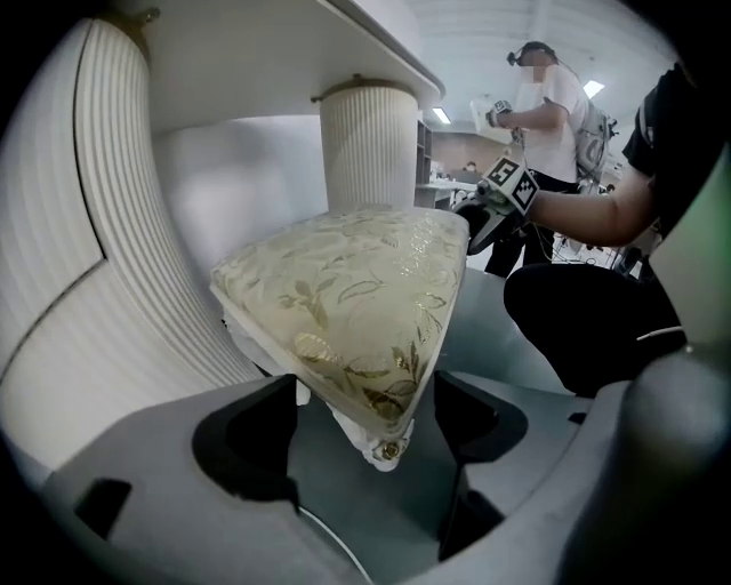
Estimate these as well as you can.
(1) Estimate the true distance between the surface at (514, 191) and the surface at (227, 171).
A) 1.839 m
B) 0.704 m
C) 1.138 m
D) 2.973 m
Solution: B) 0.704 m
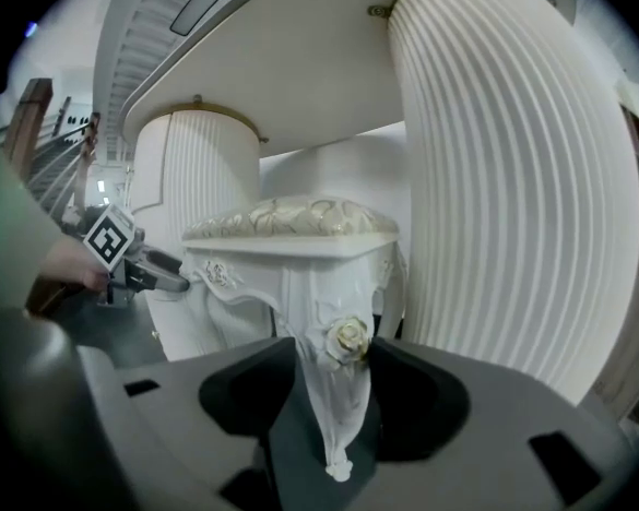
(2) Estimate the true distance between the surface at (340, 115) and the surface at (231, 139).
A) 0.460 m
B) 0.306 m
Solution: B) 0.306 m
